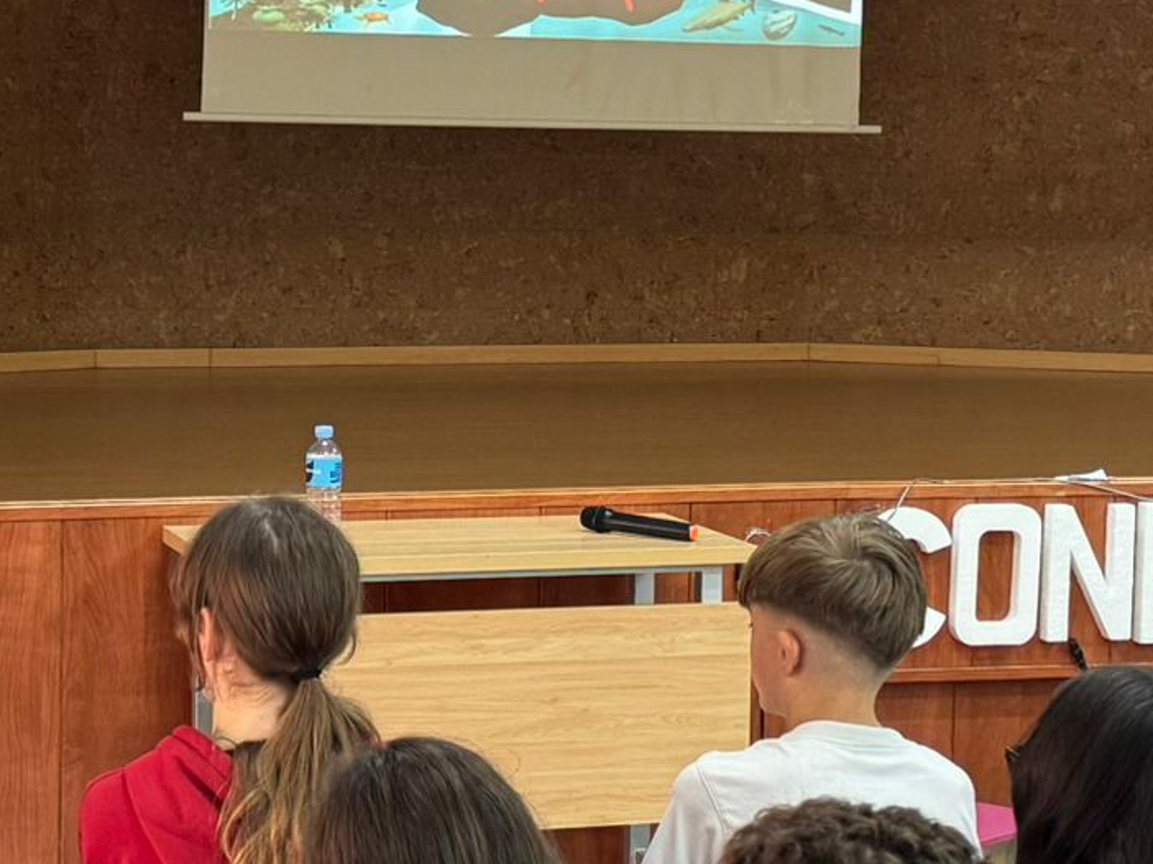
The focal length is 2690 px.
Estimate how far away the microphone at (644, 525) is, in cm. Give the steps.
Edges: (578, 517), (694, 533)
Physical size across the view ≈ 21.2 cm
Size in pixels = √((694 - 578)² + (533 - 517)²) = 117 px
Depth = focal length × physical size / size in pixels = 2690 × 21.2 / 117 = 487.4 cm
